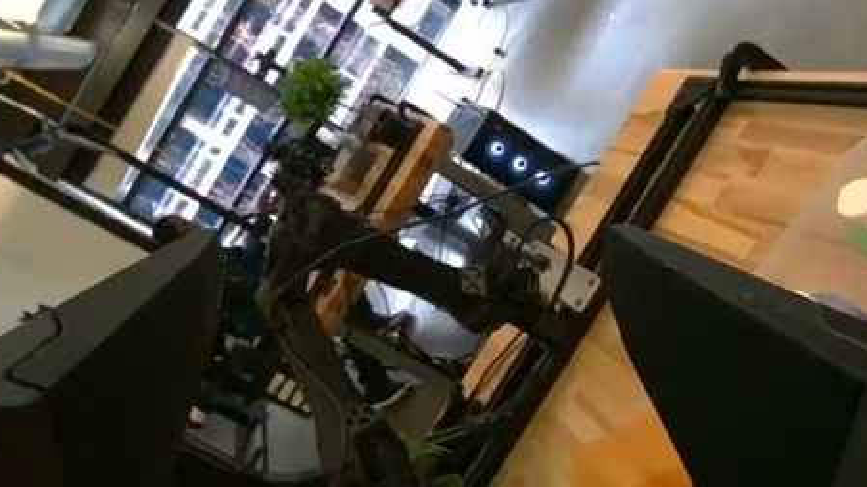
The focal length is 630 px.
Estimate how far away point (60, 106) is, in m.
4.138
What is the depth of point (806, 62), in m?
1.866
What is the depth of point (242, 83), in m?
4.242
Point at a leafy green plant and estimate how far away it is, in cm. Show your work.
Location: (313, 91)
Edge pixels: (296, 121), (327, 59)
Span in the image = √((327 − 296)² + (121 − 59)²) = 69 px
Real span ≈ 21.1 cm
Depth = focal length × real span / span in the image = 630 × 21.1 / 69 = 192.7 cm
